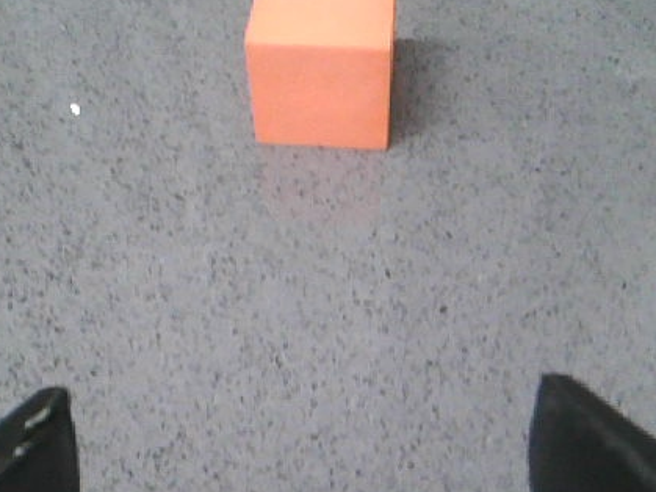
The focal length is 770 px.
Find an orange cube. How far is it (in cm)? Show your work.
Pixel: (321, 30)
Endpoints: (247, 48), (392, 55)
Apparent size = sqrt((392 - 247)^2 + (55 - 48)^2) = 145 px
Real size ≈ 6.0 cm
Depth = focal length * real size / apparent size = 770 * 6.0 / 145 = 31.9 cm
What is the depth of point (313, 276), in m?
0.319
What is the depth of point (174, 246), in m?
0.331
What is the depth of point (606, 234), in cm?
32.7
